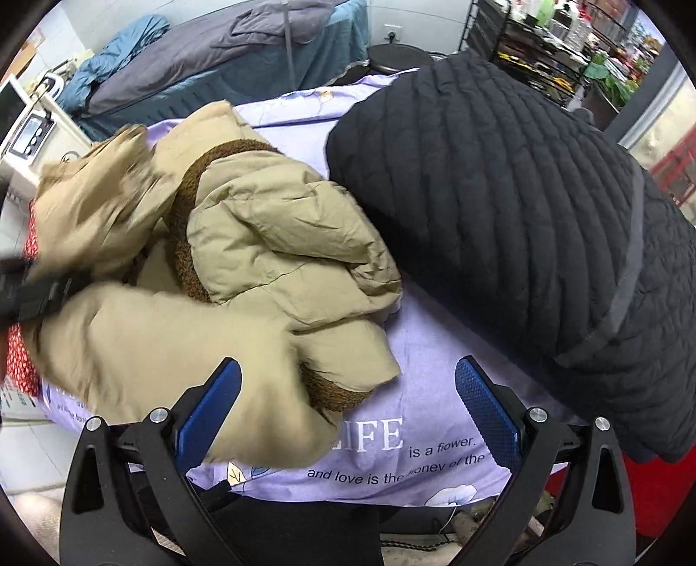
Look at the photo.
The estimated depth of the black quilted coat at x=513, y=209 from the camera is 15 cm.
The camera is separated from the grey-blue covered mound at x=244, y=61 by 60 cm.
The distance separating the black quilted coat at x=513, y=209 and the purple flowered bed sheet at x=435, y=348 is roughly 20 cm.
